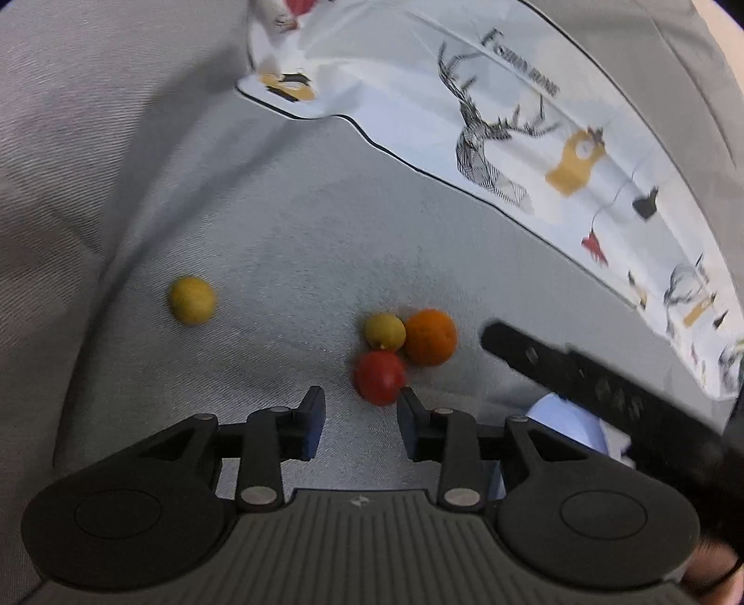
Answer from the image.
The physical width of the plastic-wrapped orange located at (x=430, y=330) comes out to 0.035m.
Checking the plastic-wrapped orange located at (x=430, y=330) against the yellow fruit located at (x=192, y=299), the farther from the camera turns out to be the plastic-wrapped orange.
The range from the camera to the red tomato located at (x=378, y=377) is 0.204m.
Taking depth into account, the yellow fruit located at (x=192, y=299) and the red tomato located at (x=378, y=377) are 0.116m apart.
The estimated width of the red tomato located at (x=378, y=377) is 0.031m.
